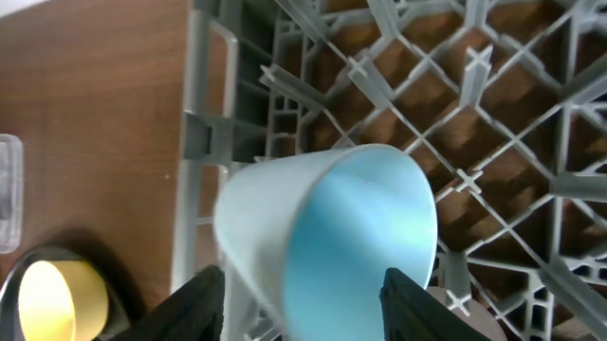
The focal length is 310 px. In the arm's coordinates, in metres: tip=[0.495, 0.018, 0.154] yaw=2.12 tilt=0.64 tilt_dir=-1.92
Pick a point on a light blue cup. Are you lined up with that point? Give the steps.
Light blue cup: at (325, 213)
Spot straight below the gripper: (384, 227)
Error right in the image ~ -0.011 m
Error up in the image ~ 0.017 m
Image right, in the arm's axes = (cos(yaw), sin(yaw)) = (cos(2.12), sin(2.12)) = (-0.522, 0.853)
Image up, in the arm's axes = (-sin(yaw), cos(yaw)) = (-0.853, -0.522)
Move = error right * image right + error up * image up = -0.011 * (-0.522, 0.853) + 0.017 * (-0.853, -0.522) = (-0.009, -0.018) m
Goal = tip + move = (0.495, 0.018) + (-0.009, -0.018) = (0.486, 0.000) m
Distance to move = sqrt((-0.009)**2 + (-0.018)**2) = 0.02012 m
Lined up (within 0.02 m)? 0.02012 >= 0.02, so no
